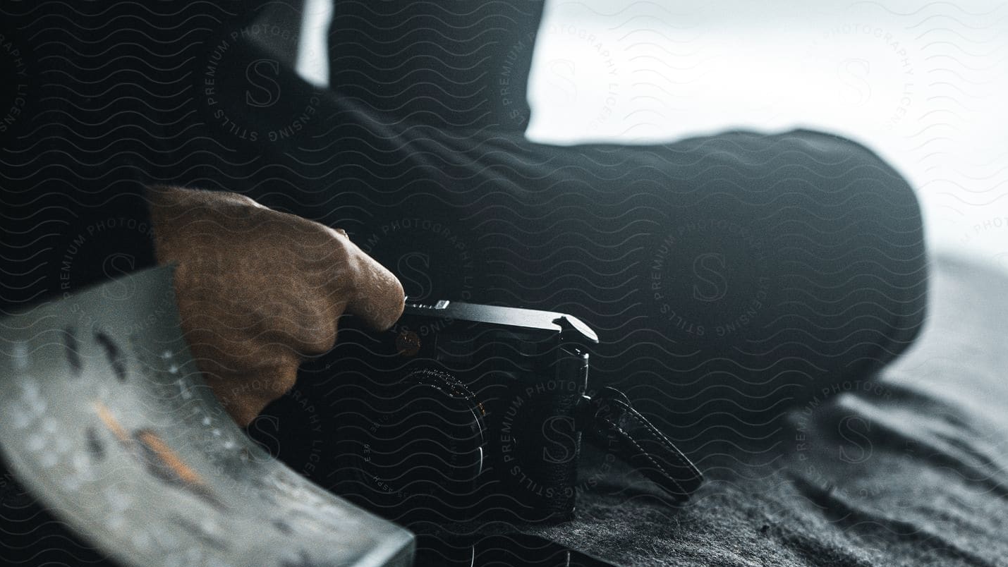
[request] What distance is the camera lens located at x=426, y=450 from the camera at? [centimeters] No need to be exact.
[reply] About 38 centimeters.
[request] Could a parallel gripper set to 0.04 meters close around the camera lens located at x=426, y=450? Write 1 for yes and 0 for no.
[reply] 0
